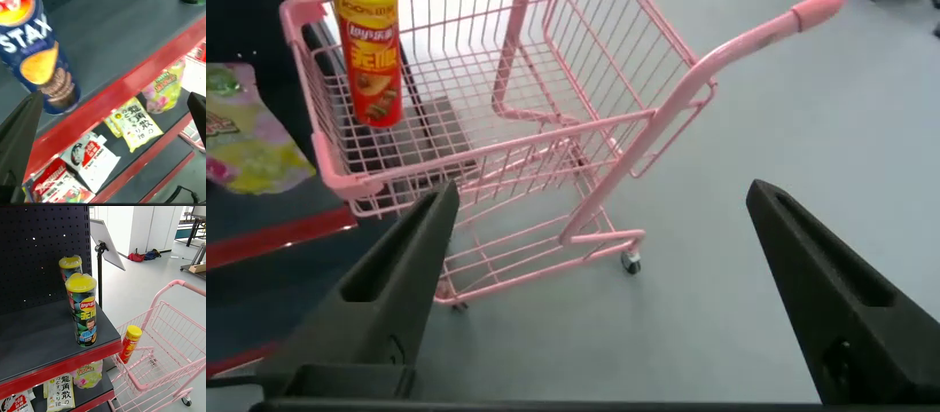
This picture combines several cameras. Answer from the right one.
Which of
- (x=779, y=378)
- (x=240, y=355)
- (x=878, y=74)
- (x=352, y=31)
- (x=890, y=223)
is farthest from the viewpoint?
(x=878, y=74)

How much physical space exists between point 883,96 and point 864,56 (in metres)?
0.25

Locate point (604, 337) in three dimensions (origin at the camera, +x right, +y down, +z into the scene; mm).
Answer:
(97, 361, 1078)

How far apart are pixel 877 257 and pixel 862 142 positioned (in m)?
0.53

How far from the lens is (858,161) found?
153.0 centimetres

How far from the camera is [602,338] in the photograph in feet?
3.53

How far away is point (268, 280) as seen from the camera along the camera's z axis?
0.91 m

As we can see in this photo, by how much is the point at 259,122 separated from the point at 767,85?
5.685 ft

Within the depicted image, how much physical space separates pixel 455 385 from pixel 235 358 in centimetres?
49.1

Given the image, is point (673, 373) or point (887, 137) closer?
point (673, 373)

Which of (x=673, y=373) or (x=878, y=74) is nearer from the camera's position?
(x=673, y=373)

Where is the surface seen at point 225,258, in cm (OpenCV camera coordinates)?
(-52.7, 7.3, 58.2)

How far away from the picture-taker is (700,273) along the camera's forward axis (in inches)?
47.41

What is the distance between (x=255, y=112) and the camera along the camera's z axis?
0.49m

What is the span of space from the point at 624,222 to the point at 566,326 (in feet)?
1.25

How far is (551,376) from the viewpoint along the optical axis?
1016mm

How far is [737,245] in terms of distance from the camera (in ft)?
4.17

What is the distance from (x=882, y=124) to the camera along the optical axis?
5.386 feet

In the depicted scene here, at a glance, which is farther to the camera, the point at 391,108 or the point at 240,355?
the point at 240,355

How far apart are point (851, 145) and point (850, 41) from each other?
65.9 cm

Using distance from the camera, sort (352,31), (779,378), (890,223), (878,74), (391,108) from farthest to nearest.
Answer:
(878,74)
(890,223)
(779,378)
(391,108)
(352,31)

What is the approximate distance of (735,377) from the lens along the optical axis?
3.563 ft

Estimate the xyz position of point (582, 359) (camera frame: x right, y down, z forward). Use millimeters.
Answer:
(34, 412, 1044)
